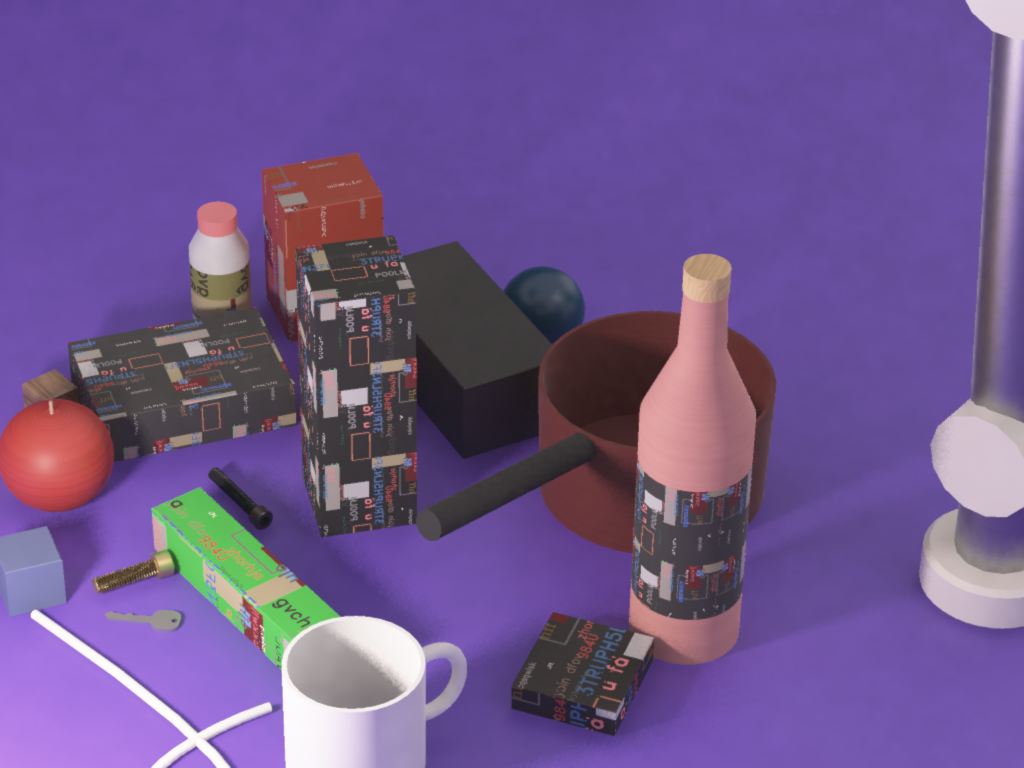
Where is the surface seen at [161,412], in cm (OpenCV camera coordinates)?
(-25.7, 2.1, 220.1)

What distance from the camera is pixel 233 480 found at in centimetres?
219.8

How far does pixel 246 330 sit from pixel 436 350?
0.158 m

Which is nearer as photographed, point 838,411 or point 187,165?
point 838,411

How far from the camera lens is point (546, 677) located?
1.998 meters

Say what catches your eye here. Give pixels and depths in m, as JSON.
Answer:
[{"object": "bottle", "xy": [219, 263], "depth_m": 2.295}]

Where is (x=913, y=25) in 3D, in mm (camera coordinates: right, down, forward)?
(368, -328, 2752)

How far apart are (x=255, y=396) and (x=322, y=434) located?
14.5 centimetres

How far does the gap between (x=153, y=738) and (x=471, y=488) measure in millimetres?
267

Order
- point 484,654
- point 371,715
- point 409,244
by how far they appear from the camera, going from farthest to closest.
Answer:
1. point 409,244
2. point 484,654
3. point 371,715

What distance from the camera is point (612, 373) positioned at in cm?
223.7

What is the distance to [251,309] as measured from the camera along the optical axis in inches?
90.61

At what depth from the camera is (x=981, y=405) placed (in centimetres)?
200.5

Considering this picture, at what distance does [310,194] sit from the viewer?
89.97 inches

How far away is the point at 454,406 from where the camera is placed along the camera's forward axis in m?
2.208

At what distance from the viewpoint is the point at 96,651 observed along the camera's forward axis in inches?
80.51

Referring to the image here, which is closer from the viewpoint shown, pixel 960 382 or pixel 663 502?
pixel 663 502

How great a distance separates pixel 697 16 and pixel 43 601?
97.5cm
